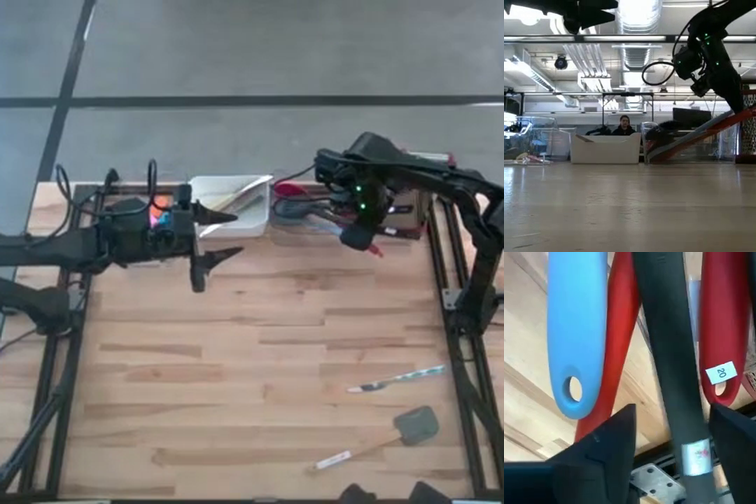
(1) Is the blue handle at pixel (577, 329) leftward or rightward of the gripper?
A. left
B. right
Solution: A
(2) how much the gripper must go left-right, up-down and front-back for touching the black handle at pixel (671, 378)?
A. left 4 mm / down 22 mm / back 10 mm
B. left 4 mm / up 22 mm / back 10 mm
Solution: B
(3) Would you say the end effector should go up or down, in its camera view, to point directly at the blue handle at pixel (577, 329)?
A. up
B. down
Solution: A
